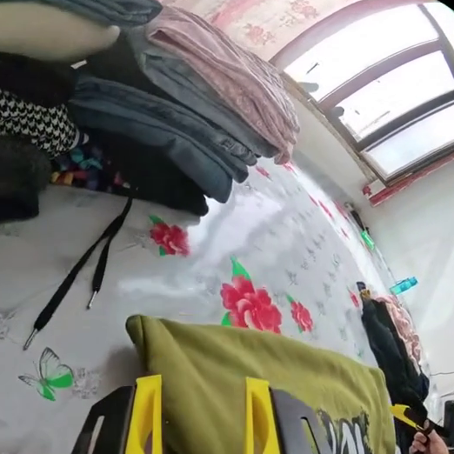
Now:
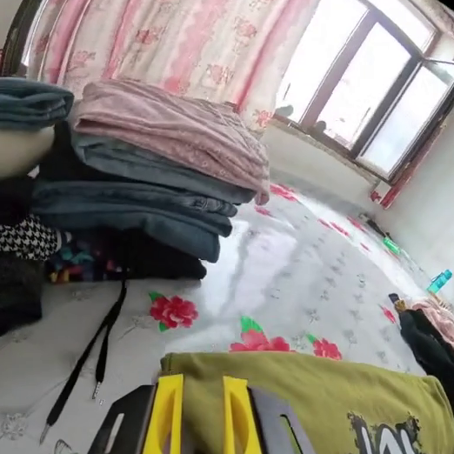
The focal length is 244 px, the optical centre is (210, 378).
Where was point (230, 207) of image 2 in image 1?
[252, 157]
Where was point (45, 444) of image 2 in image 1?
[30, 351]
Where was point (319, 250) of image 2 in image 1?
[305, 222]
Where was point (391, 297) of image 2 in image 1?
[359, 285]
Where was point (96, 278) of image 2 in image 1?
[100, 188]
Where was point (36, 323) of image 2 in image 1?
[29, 220]
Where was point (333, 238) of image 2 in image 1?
[318, 215]
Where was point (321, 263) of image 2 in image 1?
[305, 234]
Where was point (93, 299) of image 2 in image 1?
[93, 208]
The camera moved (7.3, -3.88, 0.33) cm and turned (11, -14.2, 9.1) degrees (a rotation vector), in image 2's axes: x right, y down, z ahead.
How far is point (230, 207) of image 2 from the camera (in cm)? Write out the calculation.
Match in image 1: (252, 157)
Lens distortion: too large to triangulate
Estimated depth ≈ 39.3 cm
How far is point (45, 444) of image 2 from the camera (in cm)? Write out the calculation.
Match in image 1: (30, 351)
Lens distortion: too large to triangulate
Estimated depth ≈ 26.0 cm
